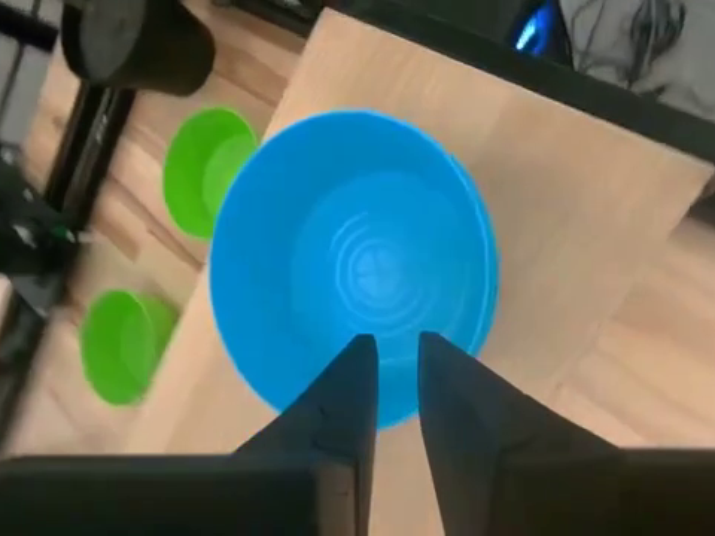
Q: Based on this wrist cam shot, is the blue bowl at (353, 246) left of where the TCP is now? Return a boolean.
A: true
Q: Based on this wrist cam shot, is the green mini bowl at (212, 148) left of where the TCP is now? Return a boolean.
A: true
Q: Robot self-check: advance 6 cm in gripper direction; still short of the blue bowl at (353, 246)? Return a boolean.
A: true
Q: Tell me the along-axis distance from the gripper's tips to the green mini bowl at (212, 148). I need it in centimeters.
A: 37.6 cm
